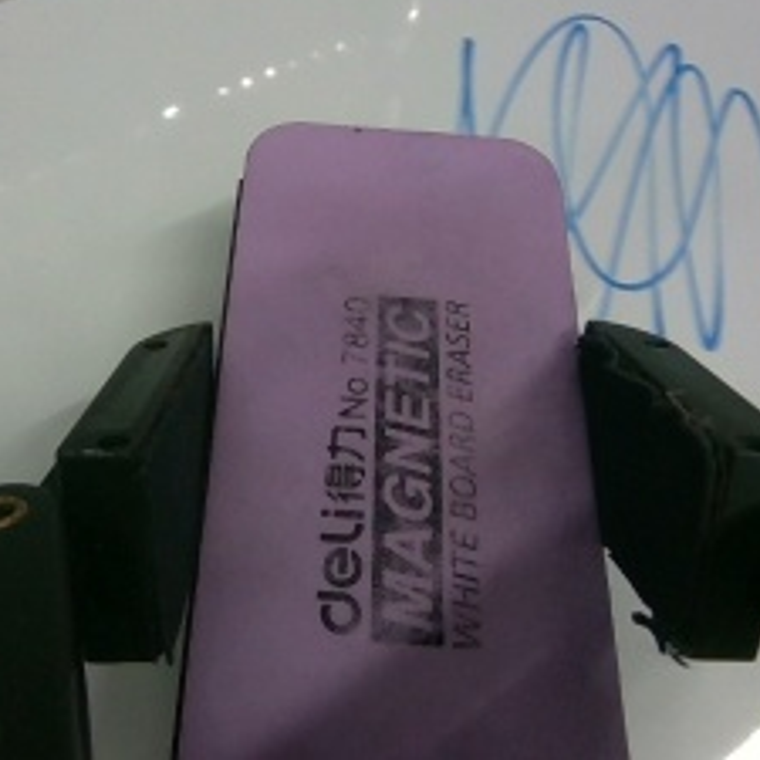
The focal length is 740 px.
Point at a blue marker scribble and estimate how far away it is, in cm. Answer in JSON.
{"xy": [673, 126], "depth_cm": 16.2}
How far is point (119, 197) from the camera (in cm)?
14.4
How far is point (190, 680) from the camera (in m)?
0.07
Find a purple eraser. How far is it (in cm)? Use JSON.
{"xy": [400, 636], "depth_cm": 7.6}
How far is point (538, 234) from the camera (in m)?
0.10
